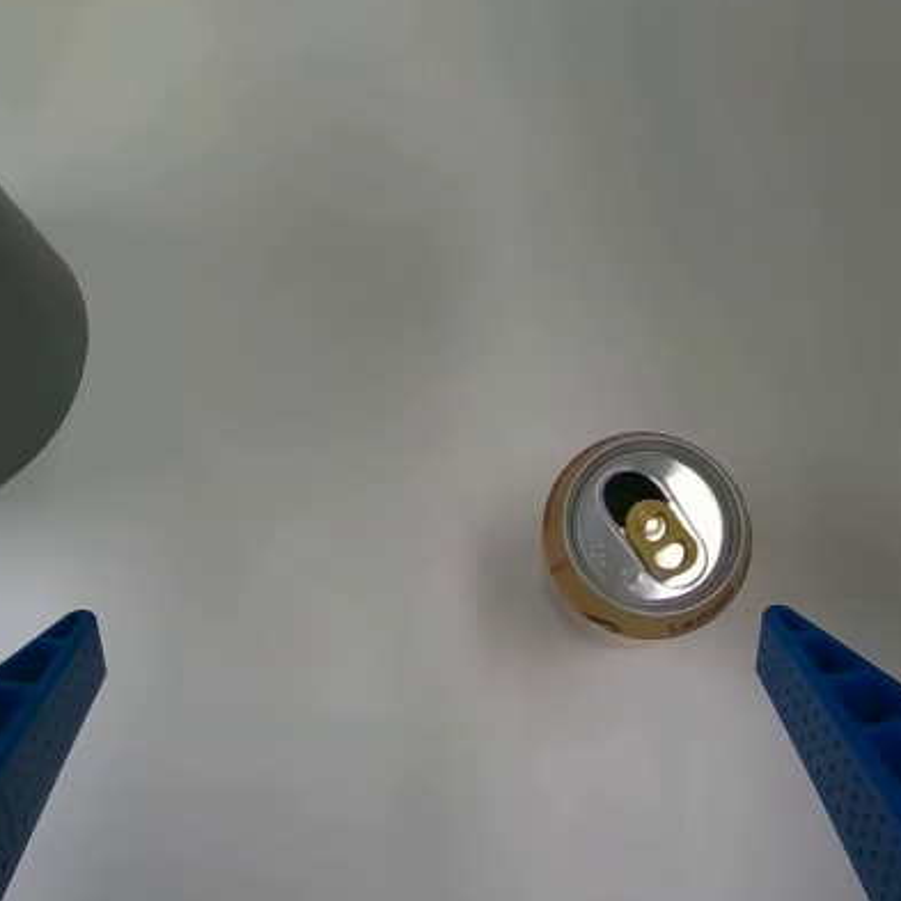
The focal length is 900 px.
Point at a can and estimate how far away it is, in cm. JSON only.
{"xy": [622, 535], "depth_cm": 27.6}
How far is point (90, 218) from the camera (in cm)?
47.6
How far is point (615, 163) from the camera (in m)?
0.455
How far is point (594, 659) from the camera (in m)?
0.381
